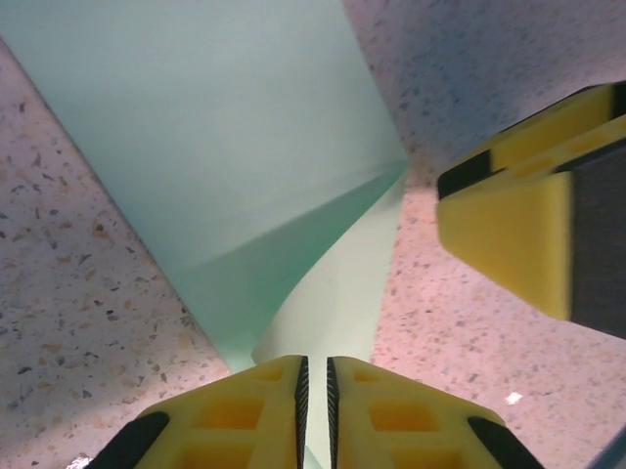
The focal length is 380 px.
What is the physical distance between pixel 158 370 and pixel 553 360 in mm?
209

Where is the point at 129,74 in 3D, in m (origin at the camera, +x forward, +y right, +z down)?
(0.113, -0.055, -0.048)

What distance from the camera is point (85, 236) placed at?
108 mm

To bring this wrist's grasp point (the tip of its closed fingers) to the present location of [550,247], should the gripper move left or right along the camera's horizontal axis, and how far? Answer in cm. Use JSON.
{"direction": "right", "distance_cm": 5.2}

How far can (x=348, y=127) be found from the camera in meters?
0.15

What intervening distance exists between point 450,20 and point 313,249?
12.6cm

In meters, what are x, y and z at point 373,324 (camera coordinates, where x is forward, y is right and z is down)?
(0.155, 0.024, 0.037)

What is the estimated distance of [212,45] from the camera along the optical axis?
124mm

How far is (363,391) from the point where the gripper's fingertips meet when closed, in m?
0.03

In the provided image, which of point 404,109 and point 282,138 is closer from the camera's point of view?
point 282,138

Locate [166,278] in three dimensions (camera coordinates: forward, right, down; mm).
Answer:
(119, -46, 14)

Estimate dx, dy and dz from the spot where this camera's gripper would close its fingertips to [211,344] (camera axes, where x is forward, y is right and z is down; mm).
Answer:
(32, -35, 2)

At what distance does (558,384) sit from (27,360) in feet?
0.83

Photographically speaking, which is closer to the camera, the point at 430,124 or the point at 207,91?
the point at 207,91

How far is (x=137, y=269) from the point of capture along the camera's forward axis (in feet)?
0.38

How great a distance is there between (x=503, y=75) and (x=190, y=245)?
0.573 feet

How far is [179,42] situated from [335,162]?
0.07 m

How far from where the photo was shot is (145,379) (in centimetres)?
11.6

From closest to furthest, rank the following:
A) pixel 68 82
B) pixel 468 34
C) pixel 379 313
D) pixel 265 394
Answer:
pixel 265 394, pixel 68 82, pixel 379 313, pixel 468 34

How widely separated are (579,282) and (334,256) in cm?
8.1

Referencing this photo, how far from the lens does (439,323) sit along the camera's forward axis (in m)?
0.17

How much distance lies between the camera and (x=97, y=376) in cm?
11.0

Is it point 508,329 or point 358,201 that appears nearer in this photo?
point 358,201

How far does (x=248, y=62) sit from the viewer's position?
13.0 cm

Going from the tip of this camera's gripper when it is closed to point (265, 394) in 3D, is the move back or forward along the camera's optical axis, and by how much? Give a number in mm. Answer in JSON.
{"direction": "back", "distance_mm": 24}

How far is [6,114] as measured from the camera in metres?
0.10

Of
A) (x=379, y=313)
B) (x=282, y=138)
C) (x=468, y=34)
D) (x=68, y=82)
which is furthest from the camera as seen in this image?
(x=468, y=34)
